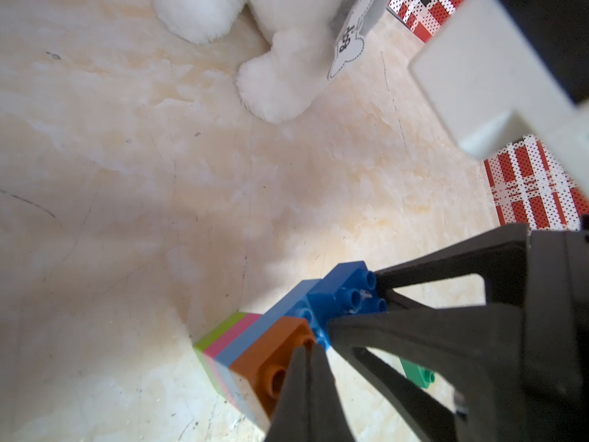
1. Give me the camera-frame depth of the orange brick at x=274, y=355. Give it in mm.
Roughly 93 mm from the viewpoint.
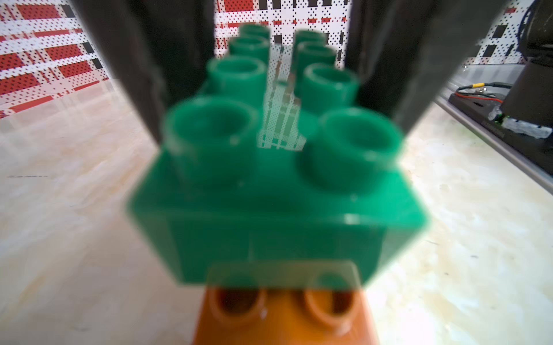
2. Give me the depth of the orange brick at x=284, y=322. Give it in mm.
Roughly 36 mm from the viewpoint.
